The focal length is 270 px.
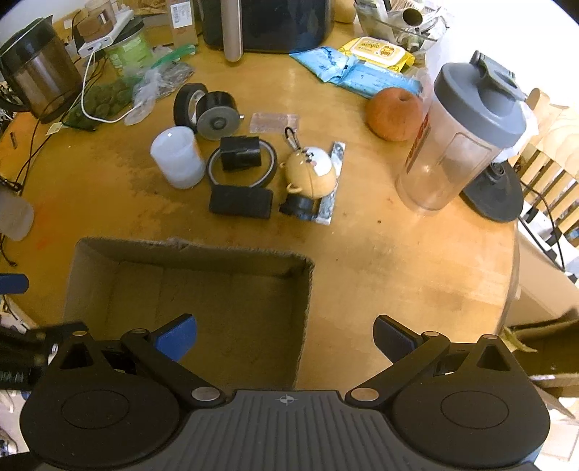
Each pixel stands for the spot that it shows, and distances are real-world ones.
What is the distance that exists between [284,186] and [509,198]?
0.335 meters

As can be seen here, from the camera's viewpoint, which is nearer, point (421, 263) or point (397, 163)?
point (421, 263)

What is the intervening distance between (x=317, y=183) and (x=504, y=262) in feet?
0.920

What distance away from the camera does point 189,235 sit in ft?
0.980

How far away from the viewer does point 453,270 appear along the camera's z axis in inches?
11.02

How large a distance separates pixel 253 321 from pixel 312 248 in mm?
99

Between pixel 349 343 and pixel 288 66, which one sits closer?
pixel 349 343

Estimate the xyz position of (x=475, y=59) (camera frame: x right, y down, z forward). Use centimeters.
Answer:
(16.2, -16.4, 14.3)

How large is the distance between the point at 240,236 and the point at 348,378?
19.0 cm

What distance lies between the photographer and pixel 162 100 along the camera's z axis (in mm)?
386

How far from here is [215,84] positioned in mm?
395

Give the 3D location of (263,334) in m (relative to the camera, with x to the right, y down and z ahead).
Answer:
(-0.022, 0.081, 0.258)

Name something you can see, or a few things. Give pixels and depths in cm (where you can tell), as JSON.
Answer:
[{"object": "kettle", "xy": [36, 83]}, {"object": "flat black case", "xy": [240, 202], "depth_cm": 29.0}, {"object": "tan round keychain toy", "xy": [309, 170], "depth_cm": 26.6}, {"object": "shaker bottle", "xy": [463, 137], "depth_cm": 17.7}, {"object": "tape ring", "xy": [273, 163]}, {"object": "white plastic cup", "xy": [177, 157], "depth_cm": 26.8}]

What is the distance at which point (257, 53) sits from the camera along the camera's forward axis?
0.430 metres

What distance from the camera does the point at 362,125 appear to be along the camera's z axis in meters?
0.354

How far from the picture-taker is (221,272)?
0.909ft

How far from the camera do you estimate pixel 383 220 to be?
11.89 inches
